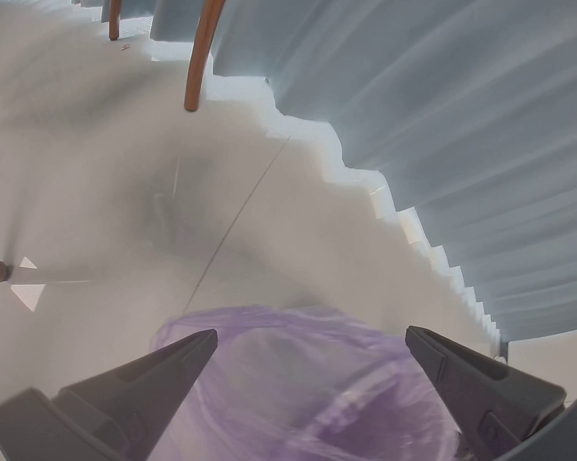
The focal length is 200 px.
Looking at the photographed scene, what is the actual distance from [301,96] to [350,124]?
5.03 inches

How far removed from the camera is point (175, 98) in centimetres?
33.1

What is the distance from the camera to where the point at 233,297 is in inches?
11.89

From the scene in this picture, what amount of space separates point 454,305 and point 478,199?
495 millimetres

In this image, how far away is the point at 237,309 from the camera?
0.30m

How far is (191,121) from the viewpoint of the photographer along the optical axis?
339 millimetres

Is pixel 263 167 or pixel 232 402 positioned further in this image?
pixel 263 167

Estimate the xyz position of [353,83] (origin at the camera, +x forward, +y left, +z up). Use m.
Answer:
(0.364, -0.133, 0.317)

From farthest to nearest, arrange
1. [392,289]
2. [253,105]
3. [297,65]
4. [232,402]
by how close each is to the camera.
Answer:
1. [392,289]
2. [253,105]
3. [297,65]
4. [232,402]

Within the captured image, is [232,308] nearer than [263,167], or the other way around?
[232,308]

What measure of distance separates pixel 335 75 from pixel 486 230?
59.3cm

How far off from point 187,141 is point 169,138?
3.3cm

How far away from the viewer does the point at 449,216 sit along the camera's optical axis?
0.51m

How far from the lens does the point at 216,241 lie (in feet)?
1.02

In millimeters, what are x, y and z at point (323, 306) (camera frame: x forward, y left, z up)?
(382, -68, -150)

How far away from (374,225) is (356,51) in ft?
1.37

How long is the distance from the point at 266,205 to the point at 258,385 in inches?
12.05

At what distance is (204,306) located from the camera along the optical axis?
276 mm

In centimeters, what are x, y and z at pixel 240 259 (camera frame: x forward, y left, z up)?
(32.5, 7.8, -4.7)

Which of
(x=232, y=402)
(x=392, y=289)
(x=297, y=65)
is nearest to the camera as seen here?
(x=232, y=402)

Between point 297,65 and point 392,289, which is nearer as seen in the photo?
point 297,65

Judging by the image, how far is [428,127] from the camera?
1.266 feet

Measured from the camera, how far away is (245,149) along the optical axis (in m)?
0.39
